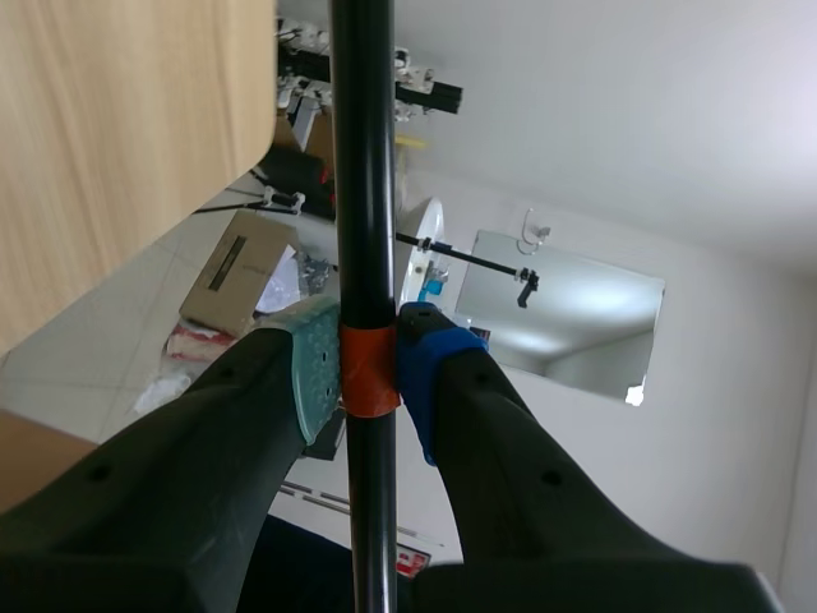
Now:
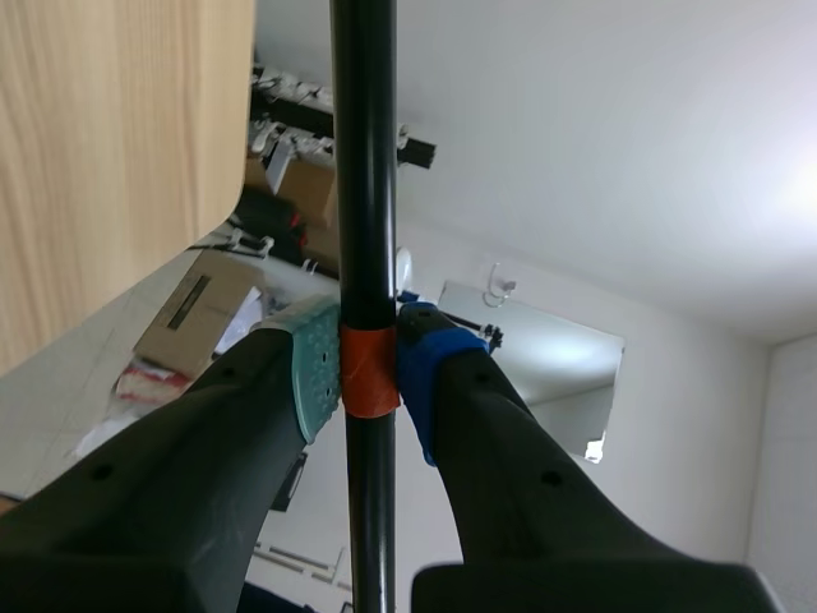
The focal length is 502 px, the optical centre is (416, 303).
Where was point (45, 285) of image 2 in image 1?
[101, 216]
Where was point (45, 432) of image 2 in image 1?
[106, 390]
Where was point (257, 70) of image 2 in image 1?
[279, 22]
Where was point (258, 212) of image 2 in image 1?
[287, 170]
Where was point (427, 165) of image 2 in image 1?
[453, 110]
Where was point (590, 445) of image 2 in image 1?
[630, 390]
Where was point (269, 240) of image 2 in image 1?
[301, 196]
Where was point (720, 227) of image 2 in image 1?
[768, 156]
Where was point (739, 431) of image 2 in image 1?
[787, 369]
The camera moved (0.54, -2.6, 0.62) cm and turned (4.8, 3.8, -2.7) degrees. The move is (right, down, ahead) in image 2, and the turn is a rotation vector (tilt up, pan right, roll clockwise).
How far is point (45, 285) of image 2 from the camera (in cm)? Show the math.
Match in image 1: (101, 216)
Lens distortion: small
Corrected for the turn = (101, 216) rotated by (-4.8, -3.8, 2.7) degrees = (61, 240)
Parallax in y = 240 - 285 = -45 px
Pixels from centre = 240 - 303 = -63 px
Depth = (focal length · move down - pixels from centre · move ahead) / parallax = (502 · (-2.6) - (-63) · 0.62) / (-45) = (-1305.2 - (-39.06)) / (-45) = -1266.14 / (-45) = 28.1 cm
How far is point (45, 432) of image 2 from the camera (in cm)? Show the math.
Match in image 1: (106, 390)
Lens distortion: small
Corrected for the turn = (106, 390) rotated by (-4.8, -3.8, 2.7) degrees = (47, 423)
Parallax in y = 423 - 432 = -9 px, too small to triangulate
Estimated depth ≈ 136.2 cm
